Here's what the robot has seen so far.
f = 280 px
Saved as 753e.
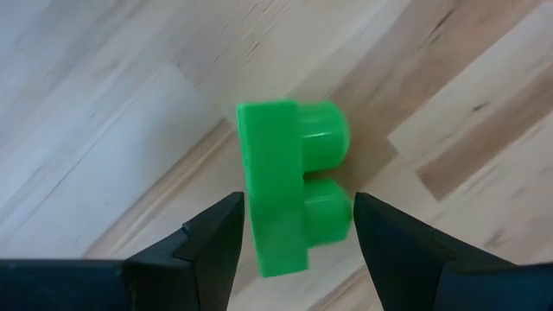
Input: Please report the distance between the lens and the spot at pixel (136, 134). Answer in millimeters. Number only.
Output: 119
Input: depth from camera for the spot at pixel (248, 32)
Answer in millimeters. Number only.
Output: 113
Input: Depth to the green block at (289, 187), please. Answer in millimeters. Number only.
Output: 100
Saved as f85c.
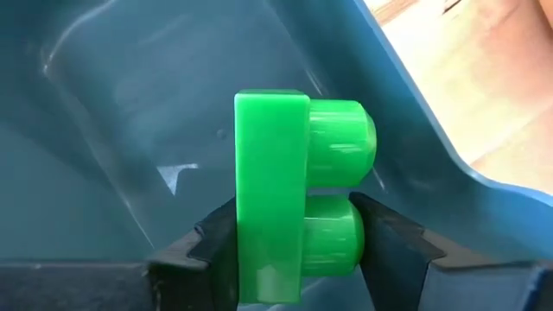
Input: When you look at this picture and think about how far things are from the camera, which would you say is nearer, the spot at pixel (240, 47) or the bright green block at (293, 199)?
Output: bright green block at (293, 199)
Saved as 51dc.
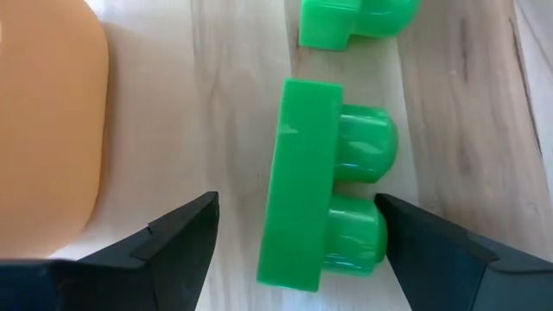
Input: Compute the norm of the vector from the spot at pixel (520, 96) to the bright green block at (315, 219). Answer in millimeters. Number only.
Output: 88
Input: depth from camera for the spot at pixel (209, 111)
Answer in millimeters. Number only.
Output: 118
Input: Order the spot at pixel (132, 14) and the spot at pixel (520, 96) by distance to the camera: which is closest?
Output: spot at pixel (520, 96)
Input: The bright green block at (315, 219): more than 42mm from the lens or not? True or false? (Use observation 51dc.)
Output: true
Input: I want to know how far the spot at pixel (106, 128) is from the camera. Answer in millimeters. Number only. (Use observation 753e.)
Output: 118
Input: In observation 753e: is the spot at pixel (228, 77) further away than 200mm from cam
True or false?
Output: false
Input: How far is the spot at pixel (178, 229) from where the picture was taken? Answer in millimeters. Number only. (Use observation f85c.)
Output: 140
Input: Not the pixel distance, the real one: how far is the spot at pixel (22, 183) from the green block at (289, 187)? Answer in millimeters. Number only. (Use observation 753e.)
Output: 118
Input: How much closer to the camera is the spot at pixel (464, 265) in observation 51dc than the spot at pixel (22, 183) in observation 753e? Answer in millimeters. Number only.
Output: 55
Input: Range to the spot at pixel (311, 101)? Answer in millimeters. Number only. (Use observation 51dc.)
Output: 79
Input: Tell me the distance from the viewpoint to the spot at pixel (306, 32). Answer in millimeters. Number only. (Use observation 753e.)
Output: 114
